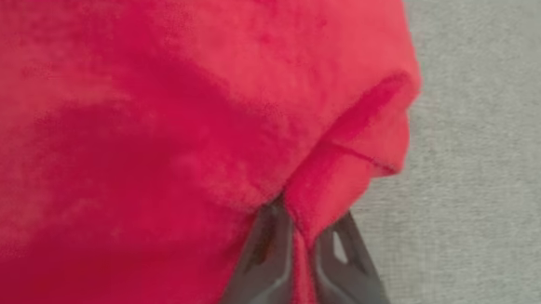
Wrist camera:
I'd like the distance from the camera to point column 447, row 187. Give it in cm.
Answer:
16.7
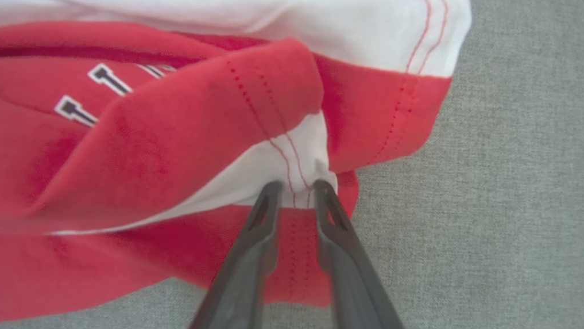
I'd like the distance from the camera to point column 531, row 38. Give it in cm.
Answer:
12.5
